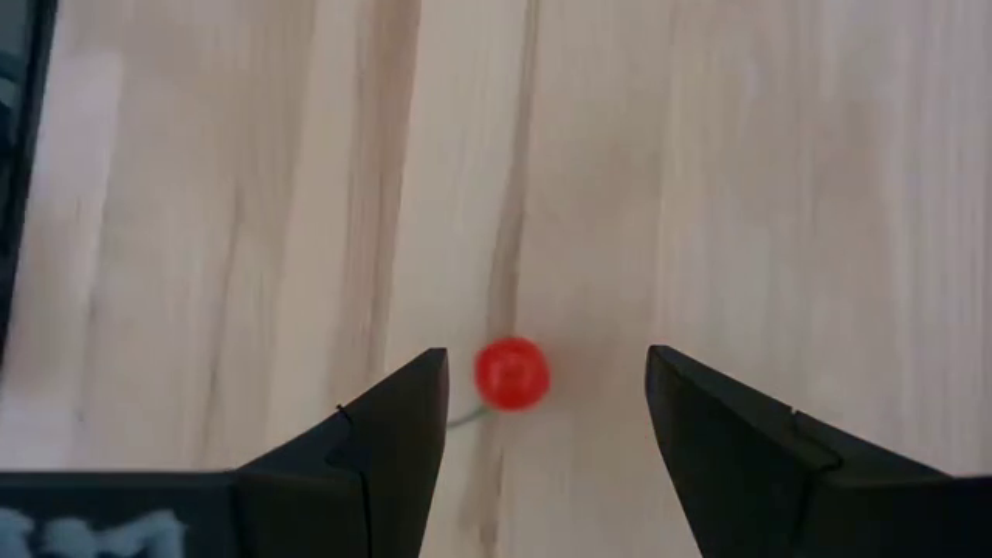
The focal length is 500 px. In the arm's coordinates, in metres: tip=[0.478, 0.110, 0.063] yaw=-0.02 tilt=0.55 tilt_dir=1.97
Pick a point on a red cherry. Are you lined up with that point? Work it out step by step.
Red cherry: pixel (512, 365)
Where the gripper would land: (575, 363)
Error right in the image ≈ -0.018 m
Error up in the image ≈ 0.000 m
Image right, in the arm's axes = (cos(yaw), sin(yaw)) = (cos(-0.02), sin(-0.02)) = (1.000, -0.020)
Image up, in the arm's axes = (-sin(yaw), cos(yaw)) = (0.020, 1.000)
Move = error right · image right + error up · image up = -0.018 · (1.000, -0.020) + 0.000 · (0.020, 1.000) = (-0.018, 0.000) m
Target = tip + move = (0.478, 0.110) + (-0.018, 0.000) = (0.460, 0.110) m
Length of the move = √((-0.018)² + 0.000²) = 0.018 m
Lined up (within 0.02 m)? 0.018 < 0.02, so yes
